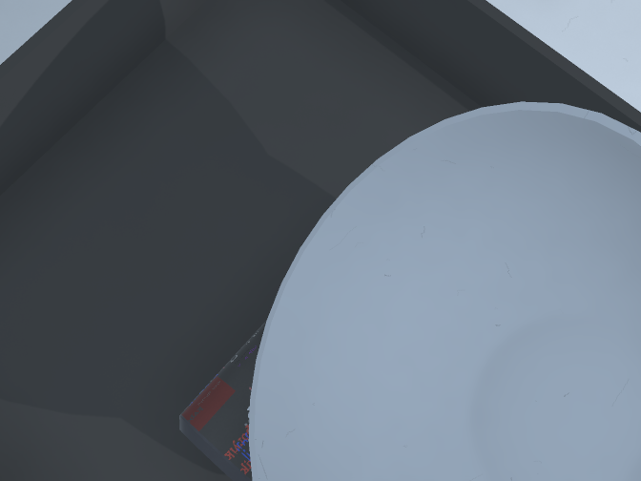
Find the distance between pixel [604, 227] and the camera.
=> 0.311 m
Is distance camera to pixel [361, 296] smaller than 0.8 m? Write 1 for yes and 0 for no.
=> 1
I'd like the distance from the camera to pixel [629, 142].
=> 0.262 m
Please estimate how far pixel [222, 349] lies from pixel [519, 438].
=> 0.148 m
What's the depth of pixel [591, 303] in this frame?
=> 0.323 m
In this picture, how far from the camera is pixel [519, 438]?
=> 0.325 m
Depth estimate for pixel [222, 349], please.
=> 0.408 m
How far off is pixel [14, 115] from whoever took this picture?
=> 0.396 m
